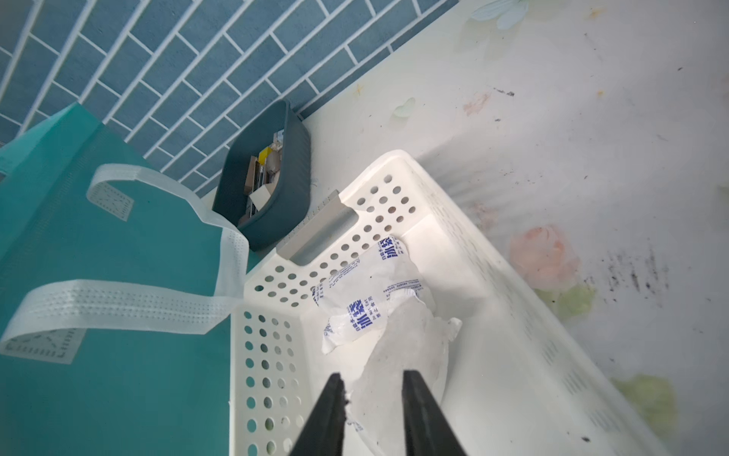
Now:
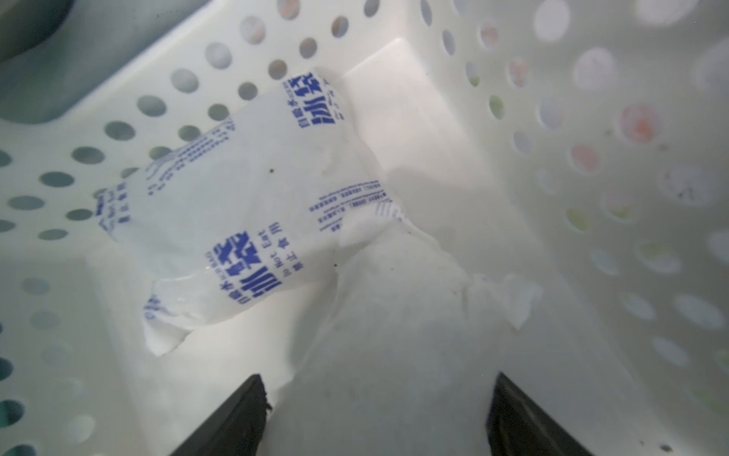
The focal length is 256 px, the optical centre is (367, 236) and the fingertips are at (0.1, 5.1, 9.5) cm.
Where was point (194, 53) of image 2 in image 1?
[348, 238]
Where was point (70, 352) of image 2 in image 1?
[293, 352]
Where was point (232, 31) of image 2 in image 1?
[361, 230]
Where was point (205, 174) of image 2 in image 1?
[349, 279]
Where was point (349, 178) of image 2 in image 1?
[400, 278]
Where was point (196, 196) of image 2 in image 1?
[344, 287]
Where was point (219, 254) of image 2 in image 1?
[350, 307]
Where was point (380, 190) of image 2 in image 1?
[417, 283]
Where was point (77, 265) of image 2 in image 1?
[297, 319]
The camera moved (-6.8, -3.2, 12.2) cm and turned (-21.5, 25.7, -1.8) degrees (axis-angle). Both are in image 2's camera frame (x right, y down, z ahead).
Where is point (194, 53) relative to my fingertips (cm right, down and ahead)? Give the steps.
Match in image 1: (348, 238)
Lens distortion: small, but non-square pixels can throw off triangulation
Depth by eye ≈ 8.7 cm
Right of the camera ≈ -5.9 cm
Down from the camera ≈ -5.8 cm
From the fingertips = (right, down, depth) − fingertips = (-5.9, -5.8, 8.7) − (0.1, 5.1, 9.5) = (-6.0, -10.9, -0.8) cm
Would the fingertips close on that exact spot? no
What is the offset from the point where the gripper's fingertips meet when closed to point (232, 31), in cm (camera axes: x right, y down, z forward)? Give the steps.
Match in image 1: (361, 230)
Lens distortion: small, but non-square pixels can throw off triangulation
Depth by eye ≈ 8.8 cm
Right of the camera ≈ -4.7 cm
Down from the camera ≈ -6.6 cm
From the fingertips = (right, down, depth) − fingertips = (-4.7, -6.6, 8.8) − (0.1, 5.1, 9.5) = (-4.8, -11.7, -0.7) cm
Would the fingertips close on that exact spot? no
